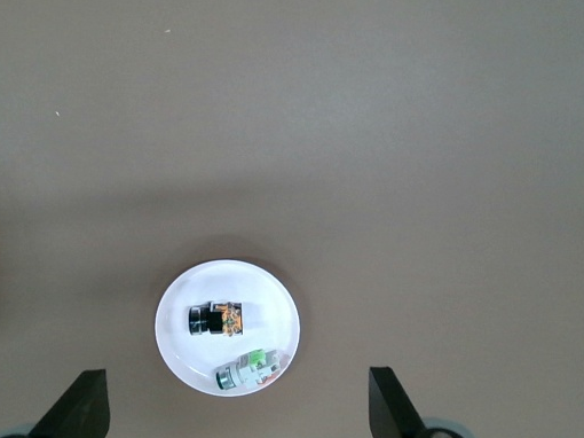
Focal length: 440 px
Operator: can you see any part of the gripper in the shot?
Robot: yes, two dark gripper fingers poke in at the bottom edge.
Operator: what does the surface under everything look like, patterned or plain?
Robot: it's a plain, smooth grey-brown surface with a soft sheen and a couple of tiny white specks.
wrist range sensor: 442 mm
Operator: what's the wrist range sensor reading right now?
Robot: 442 mm
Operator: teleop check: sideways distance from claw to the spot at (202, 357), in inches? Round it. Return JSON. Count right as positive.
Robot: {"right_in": -3}
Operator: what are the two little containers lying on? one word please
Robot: plate
